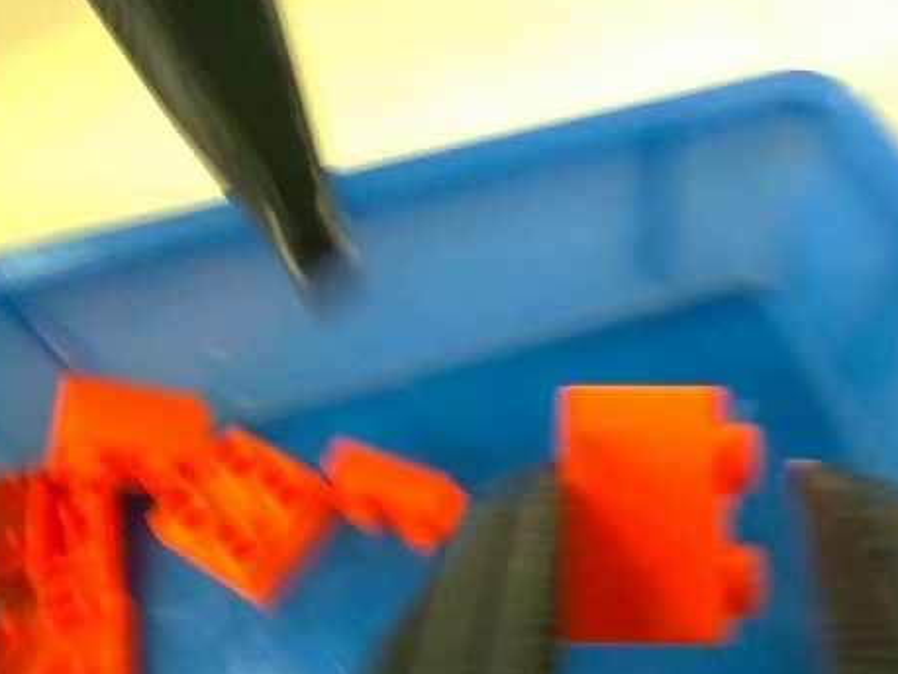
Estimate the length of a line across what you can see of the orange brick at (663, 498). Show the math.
Physical span ≈ 3.2 cm
Edges: (663, 385), (663, 643)
Span in pixels = 643 − 385 = 258 px
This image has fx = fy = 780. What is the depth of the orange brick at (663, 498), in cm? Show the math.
Depth = focal length × physical span / span in pixels = 780 × 3.2 / 258 = 9.7 cm
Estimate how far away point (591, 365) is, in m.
0.210
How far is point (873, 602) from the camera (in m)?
0.072
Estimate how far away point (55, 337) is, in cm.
17.1
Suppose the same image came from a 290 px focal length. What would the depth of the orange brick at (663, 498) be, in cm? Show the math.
Depth = focal length × physical span / span in pixels = 290 × 3.2 / 258 = 3.6 cm
